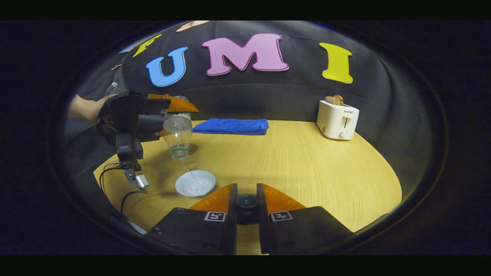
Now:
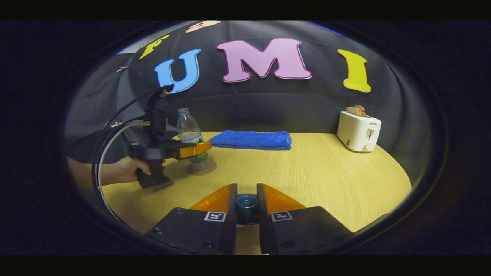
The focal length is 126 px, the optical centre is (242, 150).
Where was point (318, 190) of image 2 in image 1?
[281, 170]
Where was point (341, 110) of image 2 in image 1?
[321, 99]
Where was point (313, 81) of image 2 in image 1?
[291, 72]
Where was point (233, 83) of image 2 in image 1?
[215, 76]
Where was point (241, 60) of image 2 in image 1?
[223, 56]
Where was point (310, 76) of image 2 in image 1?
[287, 67]
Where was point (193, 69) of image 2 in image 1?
[180, 64]
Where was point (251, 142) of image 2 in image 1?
[230, 129]
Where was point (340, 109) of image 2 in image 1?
[319, 98]
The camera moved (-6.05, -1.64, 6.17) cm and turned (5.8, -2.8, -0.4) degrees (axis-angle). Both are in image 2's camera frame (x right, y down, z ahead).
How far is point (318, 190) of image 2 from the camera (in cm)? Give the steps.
In image 1: (281, 170)
Lens distortion: too large to triangulate
Estimated depth ≈ 24.7 cm
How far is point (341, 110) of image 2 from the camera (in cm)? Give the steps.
In image 1: (321, 99)
Lens distortion: too large to triangulate
Estimated depth ≈ 44.7 cm
